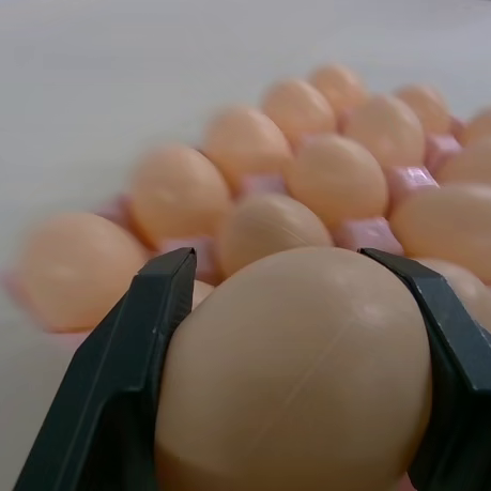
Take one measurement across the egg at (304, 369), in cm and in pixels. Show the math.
Actual size ≈ 4.1 cm
Endpoints: (164, 369), (430, 369)
Apparent size = 430 − 164 = 266 px
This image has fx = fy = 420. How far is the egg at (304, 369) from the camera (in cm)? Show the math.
Depth = focal length × actual size / apparent size = 420 × 4.1 / 266 = 6.5 cm
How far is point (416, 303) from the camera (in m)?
0.071
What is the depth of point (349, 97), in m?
0.221
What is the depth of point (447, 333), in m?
0.065
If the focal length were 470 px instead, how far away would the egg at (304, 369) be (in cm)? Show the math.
Depth = focal length × actual size / apparent size = 470 × 4.1 / 266 = 7.2 cm
